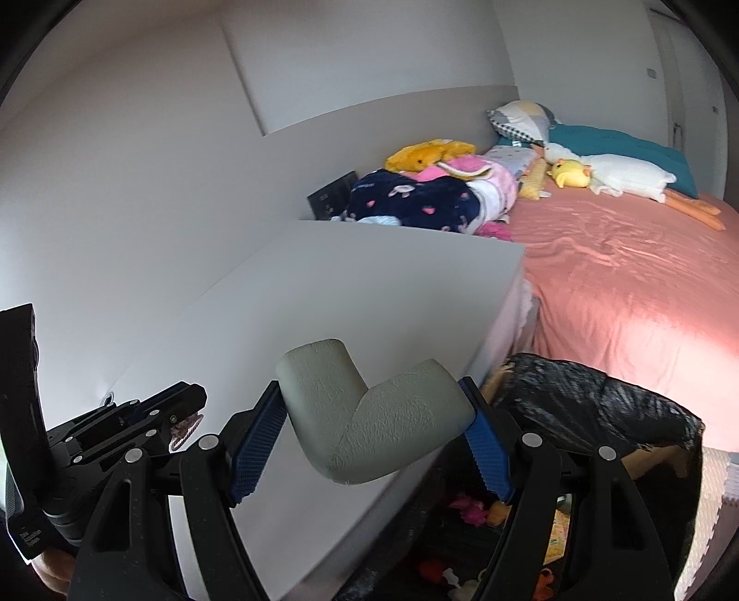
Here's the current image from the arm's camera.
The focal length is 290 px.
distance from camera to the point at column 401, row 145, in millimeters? 805
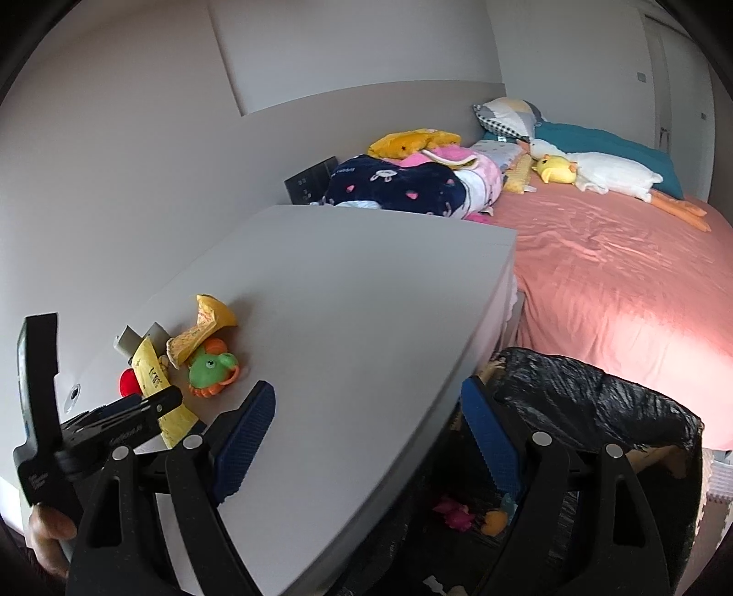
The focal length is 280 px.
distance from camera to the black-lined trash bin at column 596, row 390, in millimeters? 230
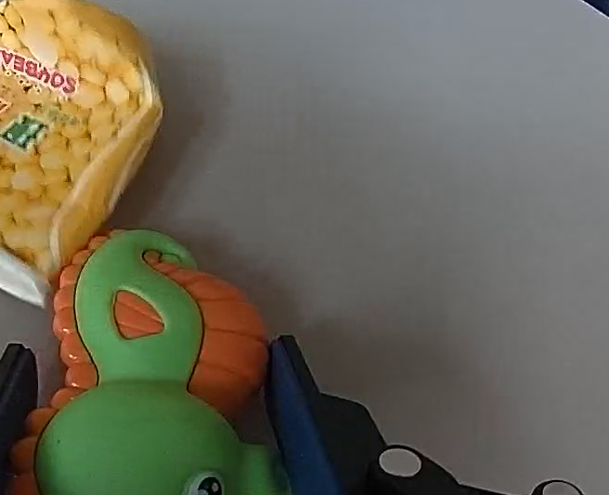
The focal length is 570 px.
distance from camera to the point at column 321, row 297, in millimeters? 147
